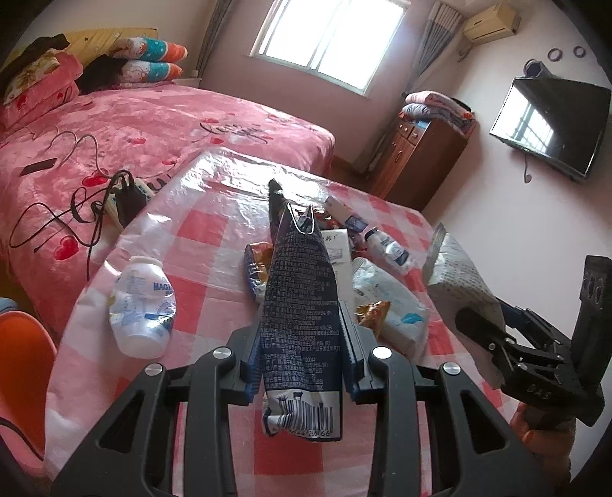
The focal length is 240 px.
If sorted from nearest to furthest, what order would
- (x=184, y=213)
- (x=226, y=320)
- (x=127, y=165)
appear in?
1. (x=226, y=320)
2. (x=184, y=213)
3. (x=127, y=165)

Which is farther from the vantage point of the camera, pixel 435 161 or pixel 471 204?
pixel 435 161

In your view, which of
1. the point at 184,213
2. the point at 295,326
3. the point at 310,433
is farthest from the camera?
the point at 184,213

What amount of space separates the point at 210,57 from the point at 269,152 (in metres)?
2.545

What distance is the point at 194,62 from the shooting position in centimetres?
190.4

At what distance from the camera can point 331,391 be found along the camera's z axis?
79 millimetres

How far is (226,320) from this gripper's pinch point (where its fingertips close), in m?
0.101

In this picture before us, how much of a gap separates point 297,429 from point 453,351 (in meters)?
0.310

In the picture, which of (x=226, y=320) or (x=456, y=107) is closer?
(x=226, y=320)

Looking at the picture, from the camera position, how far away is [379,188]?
5.852 ft

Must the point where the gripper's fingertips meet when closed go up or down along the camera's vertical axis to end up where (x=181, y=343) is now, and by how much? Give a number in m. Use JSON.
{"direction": "down", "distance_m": 0.043}

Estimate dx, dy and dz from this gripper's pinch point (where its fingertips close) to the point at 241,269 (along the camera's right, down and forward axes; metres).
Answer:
(-0.066, -0.014, 0.119)

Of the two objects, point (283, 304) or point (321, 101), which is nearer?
point (283, 304)

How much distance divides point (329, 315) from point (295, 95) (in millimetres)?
2712

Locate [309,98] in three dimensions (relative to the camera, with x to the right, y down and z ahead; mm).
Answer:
(77, -1652, 2179)

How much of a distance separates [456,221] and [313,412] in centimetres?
134.5

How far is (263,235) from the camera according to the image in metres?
0.303

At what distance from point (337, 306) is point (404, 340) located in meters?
0.177

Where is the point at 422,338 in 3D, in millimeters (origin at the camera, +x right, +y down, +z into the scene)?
(144, 107, 242)

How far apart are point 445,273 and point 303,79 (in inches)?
105.61

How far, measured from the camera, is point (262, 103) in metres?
2.283

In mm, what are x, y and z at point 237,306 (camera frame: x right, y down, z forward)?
(-62, 54, 214)

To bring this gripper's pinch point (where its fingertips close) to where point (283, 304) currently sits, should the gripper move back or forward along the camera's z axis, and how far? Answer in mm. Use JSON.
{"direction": "back", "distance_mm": 32}

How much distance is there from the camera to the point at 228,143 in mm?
703

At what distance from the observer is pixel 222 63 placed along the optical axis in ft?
6.595

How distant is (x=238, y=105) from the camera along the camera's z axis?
4.210ft

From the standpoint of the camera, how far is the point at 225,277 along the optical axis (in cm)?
23.3
